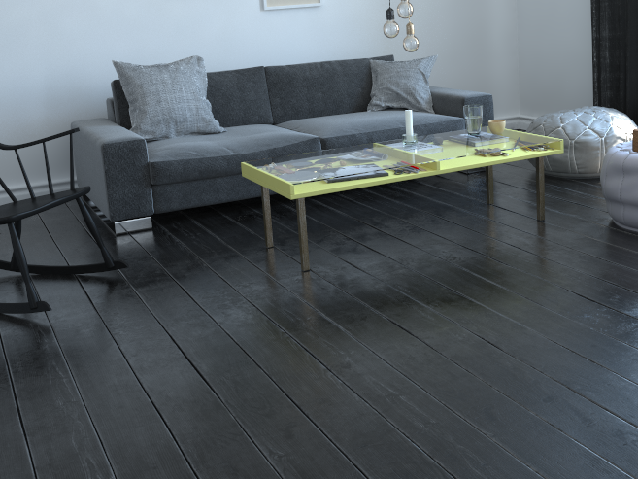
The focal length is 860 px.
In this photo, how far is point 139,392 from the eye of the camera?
8.74 ft

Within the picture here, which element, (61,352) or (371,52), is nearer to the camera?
(61,352)

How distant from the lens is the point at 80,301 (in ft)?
11.5

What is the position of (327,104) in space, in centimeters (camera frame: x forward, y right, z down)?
(550, 6, -87)

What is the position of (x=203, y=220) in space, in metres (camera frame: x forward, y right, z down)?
(4.62, -0.61, -0.11)

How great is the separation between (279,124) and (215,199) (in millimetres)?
991

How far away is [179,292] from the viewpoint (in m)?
3.51

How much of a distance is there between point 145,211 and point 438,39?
2852mm

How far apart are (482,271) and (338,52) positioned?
290 cm

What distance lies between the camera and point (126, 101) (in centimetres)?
504

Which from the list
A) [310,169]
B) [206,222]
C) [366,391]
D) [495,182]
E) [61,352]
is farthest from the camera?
[310,169]

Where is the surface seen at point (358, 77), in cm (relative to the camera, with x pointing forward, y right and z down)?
(558, 26, -107)

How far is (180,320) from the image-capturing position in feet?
10.5

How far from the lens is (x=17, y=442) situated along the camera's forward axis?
7.97 feet

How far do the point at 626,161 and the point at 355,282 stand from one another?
4.50 feet

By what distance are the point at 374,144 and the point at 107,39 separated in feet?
21.0

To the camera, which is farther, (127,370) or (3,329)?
(3,329)

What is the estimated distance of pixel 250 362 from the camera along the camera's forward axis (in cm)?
280

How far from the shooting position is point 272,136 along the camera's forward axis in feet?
15.6

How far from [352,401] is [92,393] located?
80 cm

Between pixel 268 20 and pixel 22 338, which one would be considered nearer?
pixel 22 338

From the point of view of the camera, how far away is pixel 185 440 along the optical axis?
92.6 inches

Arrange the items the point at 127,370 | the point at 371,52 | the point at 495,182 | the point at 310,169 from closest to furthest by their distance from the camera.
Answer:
the point at 127,370 < the point at 495,182 < the point at 371,52 < the point at 310,169
